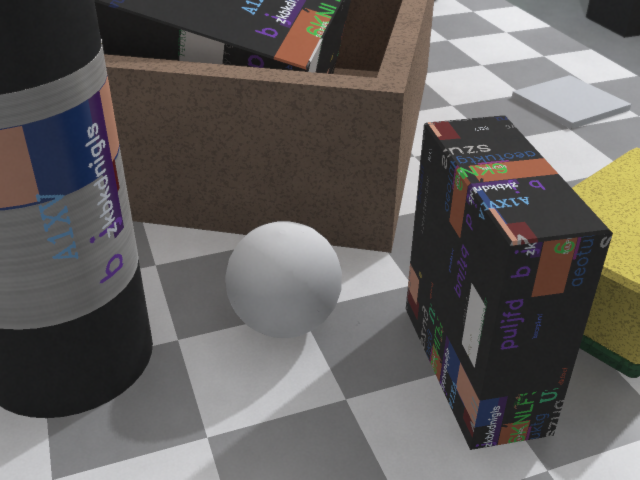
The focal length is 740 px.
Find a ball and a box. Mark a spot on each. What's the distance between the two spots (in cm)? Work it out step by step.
Ball: pixel (283, 279), depth ≈ 25.1 cm
Box: pixel (500, 277), depth ≈ 19.6 cm
Difference across the image ≈ 6.1 cm
Depth difference = 25.1 - 19.6 = 5.5 cm
Straight-line distance = √(difference across the image² + depth difference²) = √(6.1² + 5.5²) = 8.2 cm
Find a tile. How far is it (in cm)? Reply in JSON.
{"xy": [571, 101], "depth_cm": 43.8}
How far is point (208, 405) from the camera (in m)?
0.251
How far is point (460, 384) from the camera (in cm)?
23.7
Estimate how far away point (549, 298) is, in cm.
20.3
